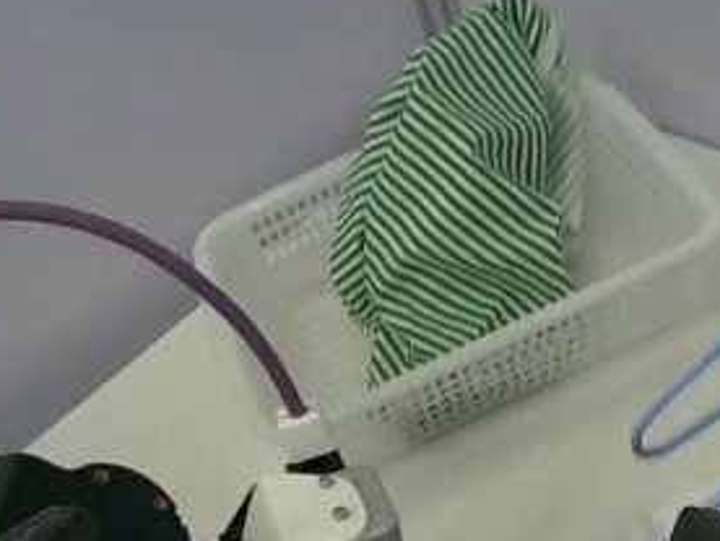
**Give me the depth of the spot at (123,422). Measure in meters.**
It's roughly 0.858 m from the lens.

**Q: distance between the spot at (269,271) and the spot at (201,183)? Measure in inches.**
The distance is about 5.6 in.

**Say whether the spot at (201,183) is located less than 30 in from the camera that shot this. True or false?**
False.

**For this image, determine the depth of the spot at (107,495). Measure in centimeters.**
The spot at (107,495) sits about 32.4 cm away.

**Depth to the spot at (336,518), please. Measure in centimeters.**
It's 37.7 cm away.

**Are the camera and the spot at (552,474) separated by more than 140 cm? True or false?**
False.

